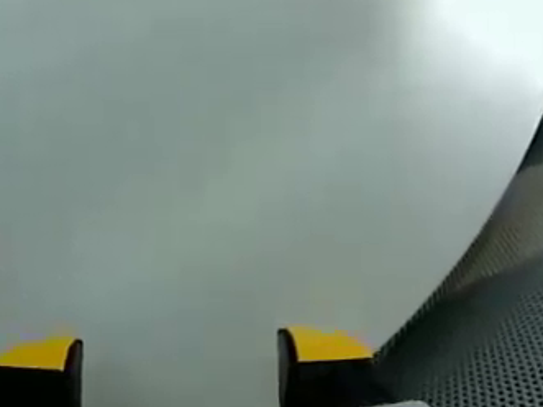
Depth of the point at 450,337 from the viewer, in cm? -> Around 15 cm.
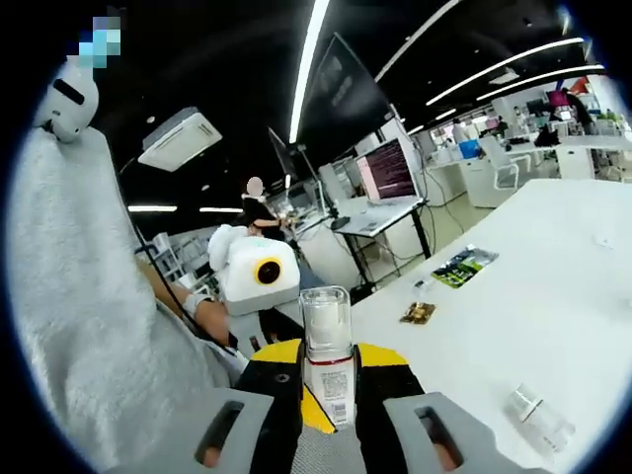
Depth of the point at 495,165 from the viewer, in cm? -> Around 141 cm.
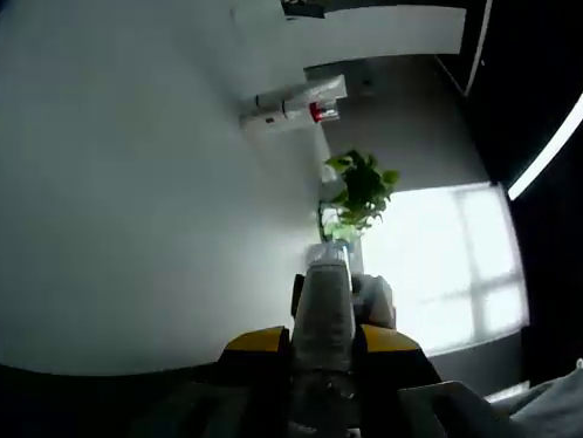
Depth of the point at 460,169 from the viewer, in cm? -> Around 233 cm.
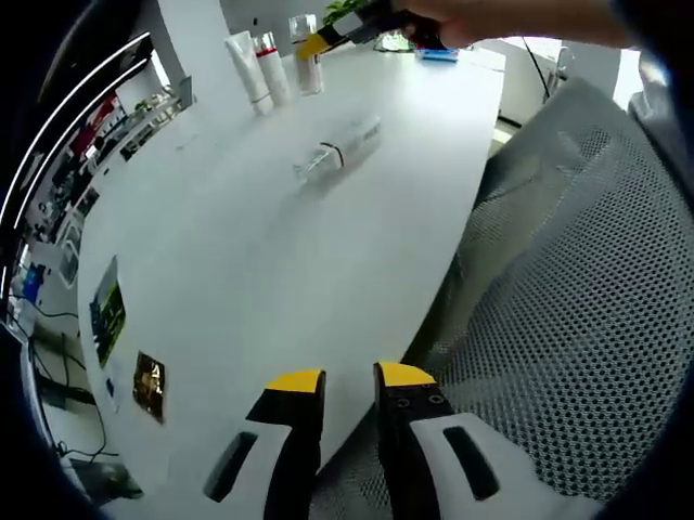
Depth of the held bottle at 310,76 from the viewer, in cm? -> Around 22 cm.
